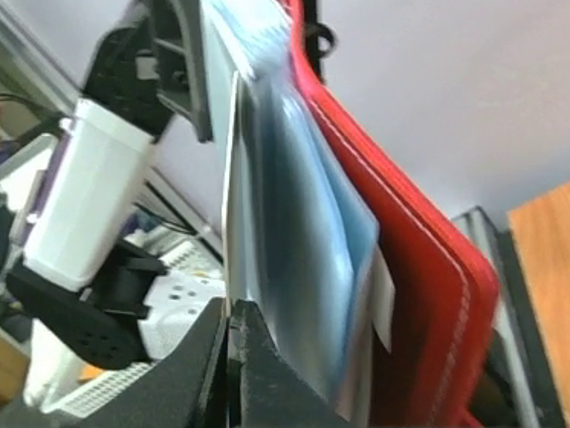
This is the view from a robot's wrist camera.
Input: The point at x=148, y=376 or the point at x=512, y=335: which one is nearer the camera? Tell me briefly.
Output: Looks like the point at x=148, y=376.
Input: Which one is deeper in the image, the point at x=61, y=312 or the point at x=430, y=115? Tell me briefly.
Output: The point at x=430, y=115 sits farther back.
Input: what's the real distance the point at x=303, y=132 to the point at x=43, y=317
Tell me briefly.
Output: ~0.427 meters
Input: Let me know the depth of the point at x=43, y=317. Tell me briefly.
Output: Approximately 0.511 meters.
Input: Find the real distance, not the image one, between the point at x=430, y=115 and the point at x=148, y=376. Tell me briefly.
Output: It's about 0.680 meters.
Input: Estimate, in the real 3D scene, the distance from the point at x=512, y=335 to the point at x=61, y=312. Tell me briefly.
Output: approx 0.404 meters
Input: How far away from the viewer does the point at x=497, y=243 sit? Tell me briefly.
Output: I'd say 0.746 meters.
